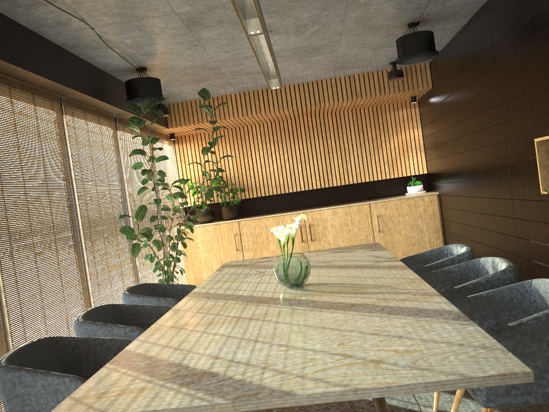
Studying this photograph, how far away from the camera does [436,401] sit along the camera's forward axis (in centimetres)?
333

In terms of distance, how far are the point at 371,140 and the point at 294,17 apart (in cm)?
459

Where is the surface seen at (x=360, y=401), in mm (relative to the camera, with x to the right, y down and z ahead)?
(653, 1491, 3629)

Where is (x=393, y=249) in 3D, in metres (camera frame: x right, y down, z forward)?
(2.18, 0.80, 8.73)

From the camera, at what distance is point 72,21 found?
4.39 m

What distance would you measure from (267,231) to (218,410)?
7.18 metres

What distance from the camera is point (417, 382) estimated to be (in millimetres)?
1686

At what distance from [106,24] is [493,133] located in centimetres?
450

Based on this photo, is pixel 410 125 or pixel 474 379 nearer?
pixel 474 379

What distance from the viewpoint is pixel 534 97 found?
4607 mm

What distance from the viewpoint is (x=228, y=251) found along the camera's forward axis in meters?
8.99

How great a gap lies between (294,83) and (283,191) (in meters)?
2.22

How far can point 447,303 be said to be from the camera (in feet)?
8.62

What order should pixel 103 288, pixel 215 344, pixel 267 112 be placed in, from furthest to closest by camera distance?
pixel 267 112 > pixel 103 288 > pixel 215 344

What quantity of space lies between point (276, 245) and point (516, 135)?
4.81 m

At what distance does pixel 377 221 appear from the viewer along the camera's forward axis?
28.4 feet

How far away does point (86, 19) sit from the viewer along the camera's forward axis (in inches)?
173

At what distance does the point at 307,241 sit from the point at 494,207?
3.65 m

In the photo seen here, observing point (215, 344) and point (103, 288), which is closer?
point (215, 344)

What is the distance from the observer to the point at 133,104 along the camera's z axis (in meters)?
6.00

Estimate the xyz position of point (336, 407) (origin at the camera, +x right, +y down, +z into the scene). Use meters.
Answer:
(0.47, 1.52, 3.58)

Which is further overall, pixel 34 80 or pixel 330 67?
pixel 330 67

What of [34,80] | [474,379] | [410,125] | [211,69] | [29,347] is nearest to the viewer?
[474,379]
